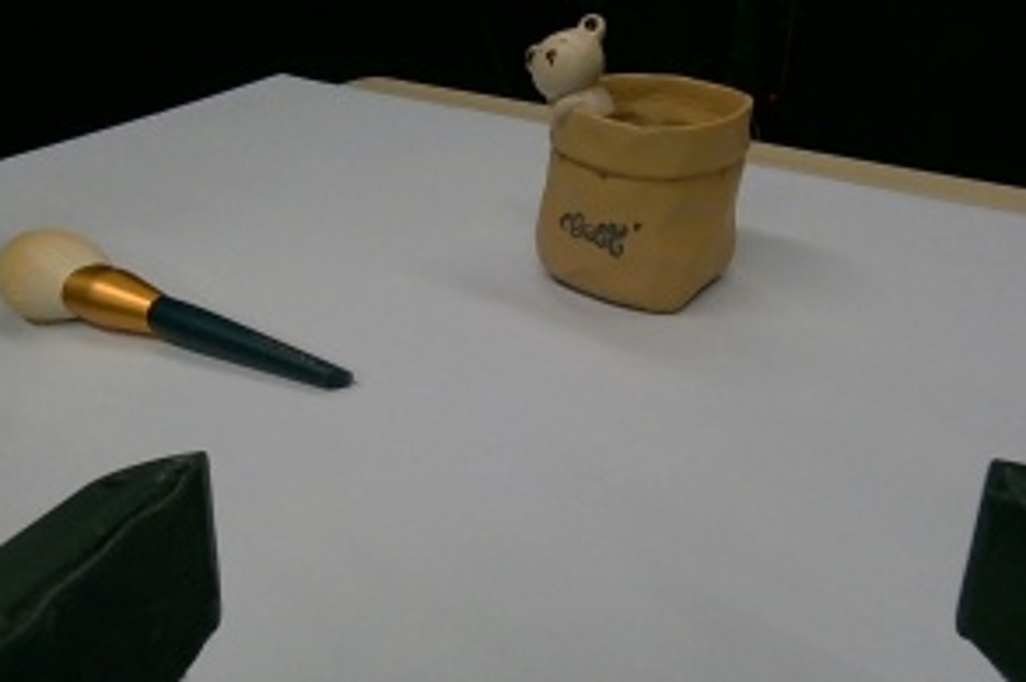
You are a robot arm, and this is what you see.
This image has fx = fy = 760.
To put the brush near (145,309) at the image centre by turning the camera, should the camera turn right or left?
left
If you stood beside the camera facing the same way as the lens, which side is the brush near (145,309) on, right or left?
left
